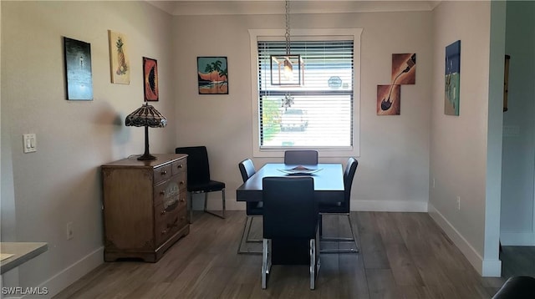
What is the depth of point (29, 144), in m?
3.051
